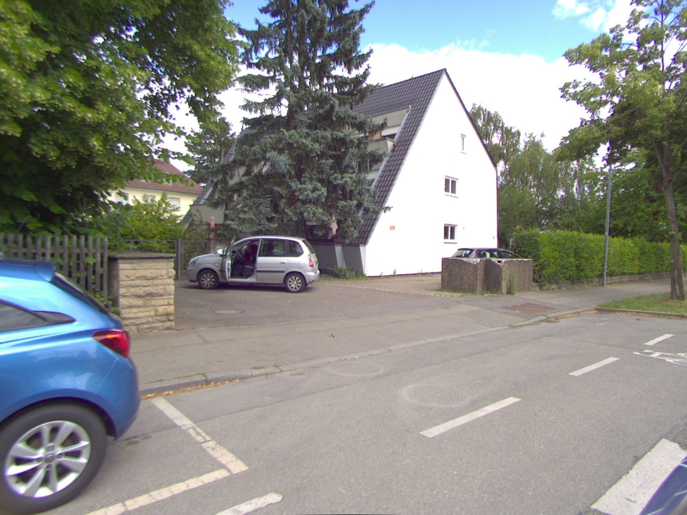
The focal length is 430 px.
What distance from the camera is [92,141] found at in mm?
5701

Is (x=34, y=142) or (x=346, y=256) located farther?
(x=346, y=256)

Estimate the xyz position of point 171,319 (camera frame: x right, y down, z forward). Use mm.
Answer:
(-2827, 986, 7068)

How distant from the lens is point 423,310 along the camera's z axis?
1009 centimetres

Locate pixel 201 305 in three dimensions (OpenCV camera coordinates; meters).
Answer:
(-3.20, 1.04, 9.65)

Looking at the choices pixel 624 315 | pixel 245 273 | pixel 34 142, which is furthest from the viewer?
pixel 245 273

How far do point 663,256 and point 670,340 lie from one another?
2065 centimetres

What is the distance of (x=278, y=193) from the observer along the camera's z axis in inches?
615

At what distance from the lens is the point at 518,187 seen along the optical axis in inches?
1329

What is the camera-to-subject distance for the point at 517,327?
8.97m

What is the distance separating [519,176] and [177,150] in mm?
39105

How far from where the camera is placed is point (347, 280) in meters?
16.8

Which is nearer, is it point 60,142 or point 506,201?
point 60,142

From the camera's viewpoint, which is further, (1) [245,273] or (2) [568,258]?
(2) [568,258]

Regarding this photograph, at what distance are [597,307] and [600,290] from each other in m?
4.47

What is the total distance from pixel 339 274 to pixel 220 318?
35.9 feet

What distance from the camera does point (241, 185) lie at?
18.2 meters

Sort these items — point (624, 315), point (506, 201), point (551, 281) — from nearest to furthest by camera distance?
point (624, 315), point (551, 281), point (506, 201)

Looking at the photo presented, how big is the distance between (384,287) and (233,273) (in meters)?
4.87

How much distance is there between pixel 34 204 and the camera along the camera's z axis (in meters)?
7.02

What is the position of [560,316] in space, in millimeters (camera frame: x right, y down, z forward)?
(5433, 1409, 10593)

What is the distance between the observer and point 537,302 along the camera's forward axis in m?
12.1

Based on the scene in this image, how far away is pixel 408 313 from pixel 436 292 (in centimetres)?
354
